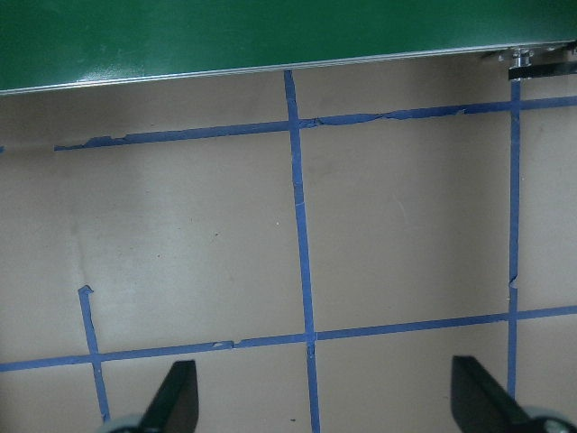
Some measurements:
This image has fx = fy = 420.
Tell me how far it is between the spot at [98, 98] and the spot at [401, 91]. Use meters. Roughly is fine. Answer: My estimate is 0.31 meters.
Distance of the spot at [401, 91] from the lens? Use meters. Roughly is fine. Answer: The spot at [401, 91] sits about 0.44 meters away.
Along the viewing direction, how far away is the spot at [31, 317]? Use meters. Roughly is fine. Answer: That's 0.46 meters.
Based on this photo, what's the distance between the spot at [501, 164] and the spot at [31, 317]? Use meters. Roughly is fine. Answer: My estimate is 0.55 meters.
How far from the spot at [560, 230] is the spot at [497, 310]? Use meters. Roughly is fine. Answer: About 0.12 meters, straight-line.
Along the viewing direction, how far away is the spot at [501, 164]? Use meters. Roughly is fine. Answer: Its depth is about 0.46 meters.
